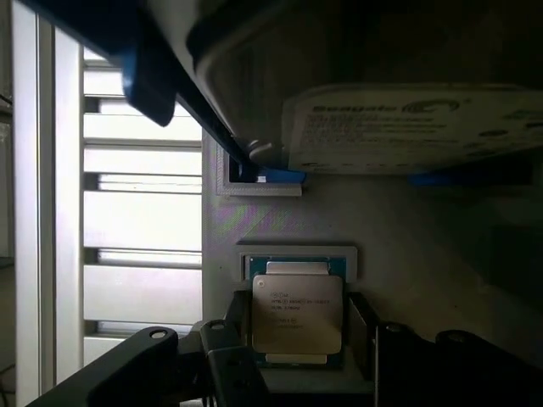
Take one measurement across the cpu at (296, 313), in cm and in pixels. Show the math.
True span ~ 5.0 cm
Edges: (296, 258), (296, 365)
Apparent span = 365 - 258 = 107 px
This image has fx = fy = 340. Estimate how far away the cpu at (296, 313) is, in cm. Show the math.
Depth = focal length * true span / apparent span = 340 * 5.0 / 107 = 15.9 cm
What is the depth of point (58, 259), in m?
0.18
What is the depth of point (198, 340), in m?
0.10
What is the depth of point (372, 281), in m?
0.17
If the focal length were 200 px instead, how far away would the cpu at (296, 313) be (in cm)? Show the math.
Depth = focal length * true span / apparent span = 200 * 5.0 / 107 = 9.3 cm
